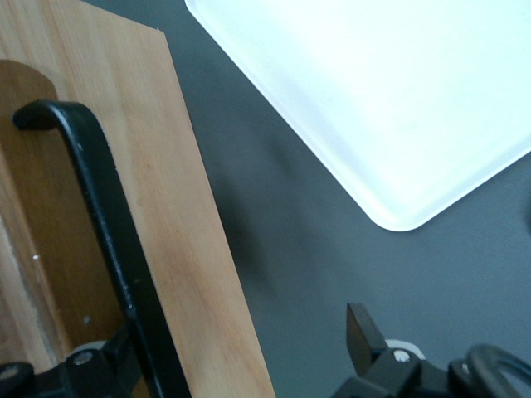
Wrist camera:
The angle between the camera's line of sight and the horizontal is 60°.
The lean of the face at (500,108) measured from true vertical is 89°.
